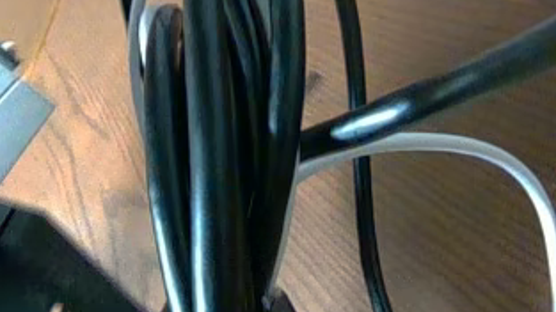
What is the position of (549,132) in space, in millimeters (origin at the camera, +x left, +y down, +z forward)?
(-83, -8, 187)

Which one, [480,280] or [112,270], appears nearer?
[480,280]

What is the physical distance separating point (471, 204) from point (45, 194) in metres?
0.517

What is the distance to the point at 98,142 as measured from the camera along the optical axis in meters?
0.514

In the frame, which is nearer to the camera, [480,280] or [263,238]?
[263,238]

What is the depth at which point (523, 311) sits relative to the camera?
0.179 m

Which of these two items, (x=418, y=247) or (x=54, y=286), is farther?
(x=418, y=247)

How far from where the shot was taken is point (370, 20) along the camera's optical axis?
0.265 metres

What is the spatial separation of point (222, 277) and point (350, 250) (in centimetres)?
17.9

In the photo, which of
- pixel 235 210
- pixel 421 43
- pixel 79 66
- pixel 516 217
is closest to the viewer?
pixel 235 210

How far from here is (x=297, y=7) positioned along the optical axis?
0.084 meters

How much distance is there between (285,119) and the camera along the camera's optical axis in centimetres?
8.0

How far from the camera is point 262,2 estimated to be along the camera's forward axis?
0.085 metres

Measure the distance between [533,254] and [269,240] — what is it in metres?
0.130

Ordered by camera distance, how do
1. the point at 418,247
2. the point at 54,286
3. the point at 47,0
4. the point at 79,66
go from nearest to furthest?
the point at 54,286, the point at 418,247, the point at 79,66, the point at 47,0

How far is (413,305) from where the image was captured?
0.209 m

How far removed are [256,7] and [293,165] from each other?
2.4cm

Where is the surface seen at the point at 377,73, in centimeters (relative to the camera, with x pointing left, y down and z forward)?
(-4.2, -3.6, 25.3)

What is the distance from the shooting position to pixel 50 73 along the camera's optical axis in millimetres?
732

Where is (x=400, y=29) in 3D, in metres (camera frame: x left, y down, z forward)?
(-0.051, -0.054, 0.250)

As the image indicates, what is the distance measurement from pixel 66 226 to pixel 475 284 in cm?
42.3

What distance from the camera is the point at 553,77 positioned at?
191 mm

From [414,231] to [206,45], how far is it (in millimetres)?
164
